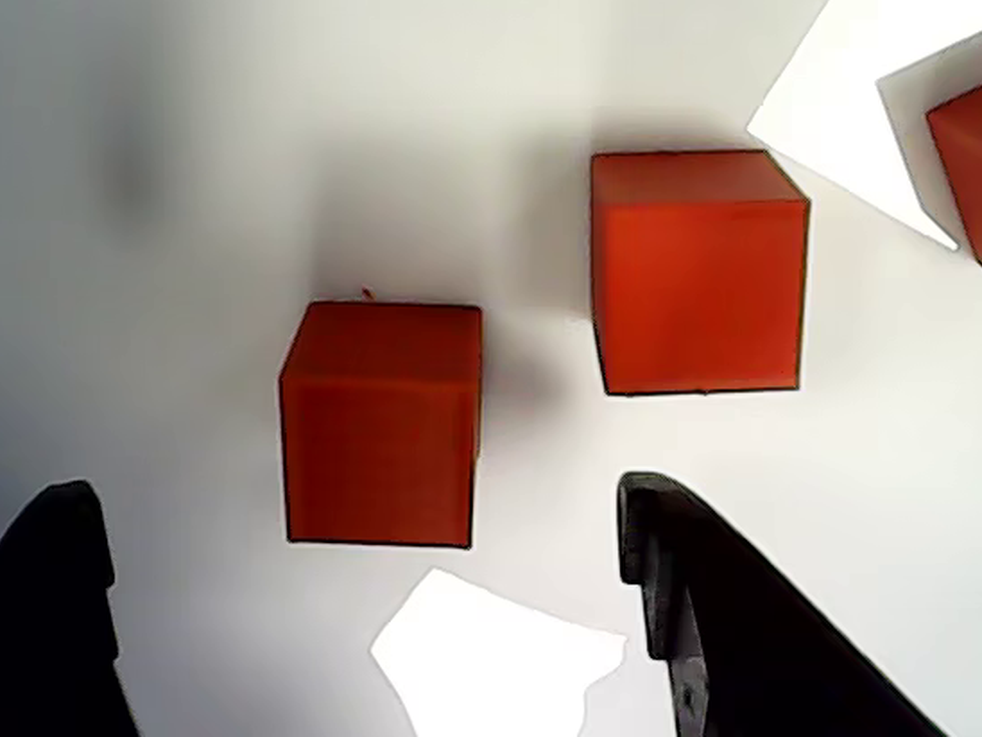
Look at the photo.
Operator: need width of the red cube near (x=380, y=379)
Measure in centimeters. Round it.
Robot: 2 cm
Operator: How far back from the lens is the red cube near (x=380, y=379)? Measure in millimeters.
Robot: 110 mm
